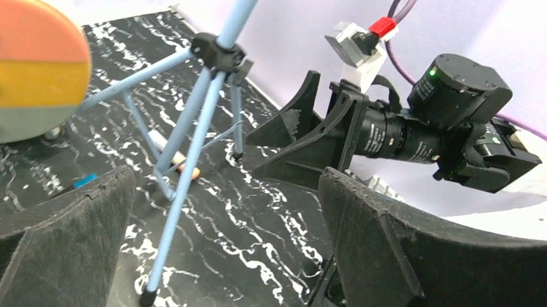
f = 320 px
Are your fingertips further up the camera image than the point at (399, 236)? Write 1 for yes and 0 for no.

1

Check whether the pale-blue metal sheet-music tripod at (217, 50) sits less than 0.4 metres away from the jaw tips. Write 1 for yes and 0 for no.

1

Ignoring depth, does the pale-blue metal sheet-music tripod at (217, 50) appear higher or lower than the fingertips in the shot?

higher

